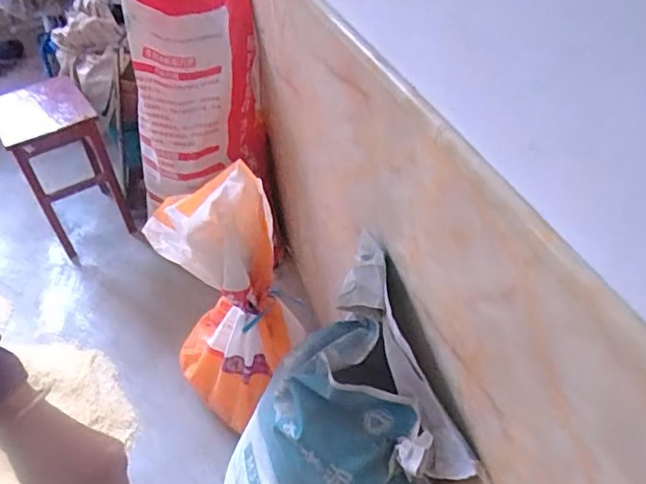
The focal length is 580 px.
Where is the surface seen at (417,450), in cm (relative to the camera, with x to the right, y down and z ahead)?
(12.5, 27.5, 77.0)

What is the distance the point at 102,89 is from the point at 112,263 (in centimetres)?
54.6

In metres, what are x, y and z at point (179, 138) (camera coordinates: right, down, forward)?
(-0.358, -0.258, 1.425)

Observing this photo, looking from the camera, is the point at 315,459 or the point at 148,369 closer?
the point at 315,459

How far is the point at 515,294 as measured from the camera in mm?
532

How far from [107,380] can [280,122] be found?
799 mm

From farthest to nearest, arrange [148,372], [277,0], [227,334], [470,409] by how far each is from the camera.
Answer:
[148,372] > [227,334] > [277,0] > [470,409]

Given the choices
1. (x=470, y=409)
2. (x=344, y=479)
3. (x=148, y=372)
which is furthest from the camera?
(x=148, y=372)

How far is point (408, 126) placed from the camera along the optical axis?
25.80 inches

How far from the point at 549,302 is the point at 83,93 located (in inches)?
58.66

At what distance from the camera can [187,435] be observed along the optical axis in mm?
1358

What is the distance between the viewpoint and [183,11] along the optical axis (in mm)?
1269

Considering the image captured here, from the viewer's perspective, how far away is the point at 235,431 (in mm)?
1316

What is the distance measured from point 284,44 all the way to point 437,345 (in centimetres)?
69.2

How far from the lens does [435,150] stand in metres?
0.606

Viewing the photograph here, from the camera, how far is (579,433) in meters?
0.494

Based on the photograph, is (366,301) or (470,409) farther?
(366,301)

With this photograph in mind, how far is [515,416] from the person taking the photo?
2.002 ft

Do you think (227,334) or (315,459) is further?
(227,334)

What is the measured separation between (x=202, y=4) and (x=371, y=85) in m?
0.715

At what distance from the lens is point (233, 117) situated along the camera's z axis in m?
1.583

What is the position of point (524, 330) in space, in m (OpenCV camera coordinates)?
(0.186, 0.082, 0.544)

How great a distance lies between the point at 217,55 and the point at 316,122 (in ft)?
1.310
